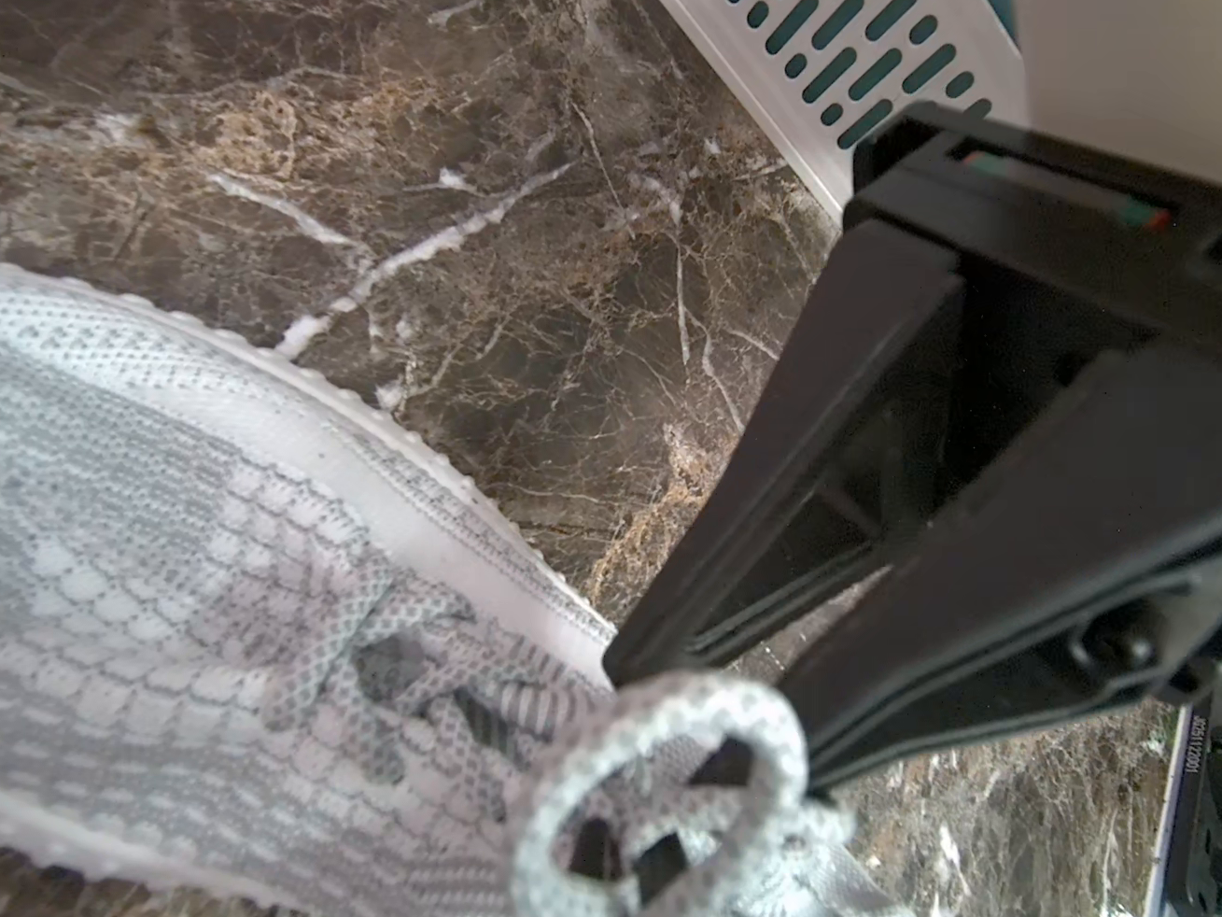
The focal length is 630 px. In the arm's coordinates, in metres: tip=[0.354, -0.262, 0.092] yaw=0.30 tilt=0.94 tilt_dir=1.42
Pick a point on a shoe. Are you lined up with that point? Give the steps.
Shoe: pixel (141, 602)
Where the gripper would land if lowered straight down: (470, 807)
Error right in the picture ≈ -0.072 m
Error up in the picture ≈ 0.036 m
Picture right, in the arm's axes = (cos(yaw), sin(yaw)) = (cos(0.30), sin(0.30)) = (0.955, 0.296)
Picture up, in the arm's axes = (-sin(yaw), cos(yaw)) = (-0.296, 0.955)
Move = error right × picture right + error up × picture up = -0.072 × (0.955, 0.296) + 0.036 × (-0.296, 0.955) = (-0.079, 0.013) m
New position = tip + move = (0.354, -0.262) + (-0.079, 0.013) = (0.275, -0.249) m
Length of the move = √((-0.079)² + 0.013²) = 0.080 m
Lined up (within 0.02 m)? 0.080 ≥ 0.02, so no
